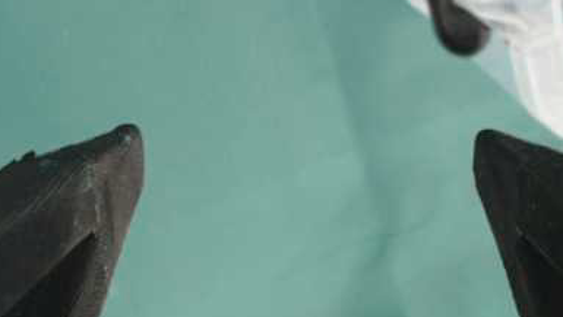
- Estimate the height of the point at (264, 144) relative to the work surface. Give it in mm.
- Approx. 0 mm
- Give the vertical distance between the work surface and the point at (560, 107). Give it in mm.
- Approx. 163 mm
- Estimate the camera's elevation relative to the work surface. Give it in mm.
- Approx. 407 mm
